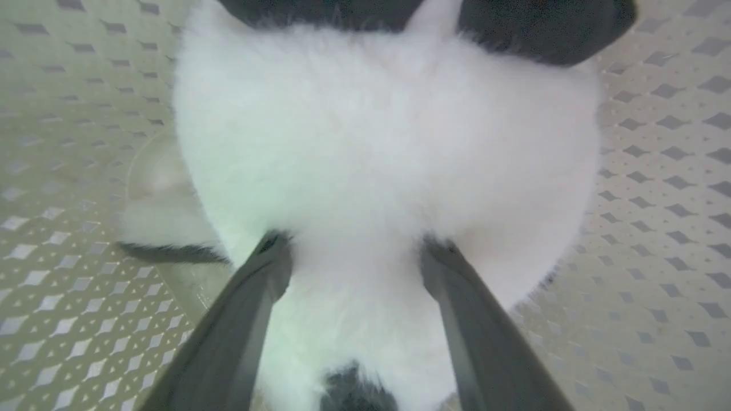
**dist the surface at column 590, row 279 to the surface at column 62, row 249? [centimetres] Round it.**
27 cm.

**please estimate depth for the surface at column 117, row 325
[centimetres] Round it.**
15 cm.

**Along the viewing direction, how far away is the surface at column 99, row 274? [centimetres] Round it.**
14 cm.

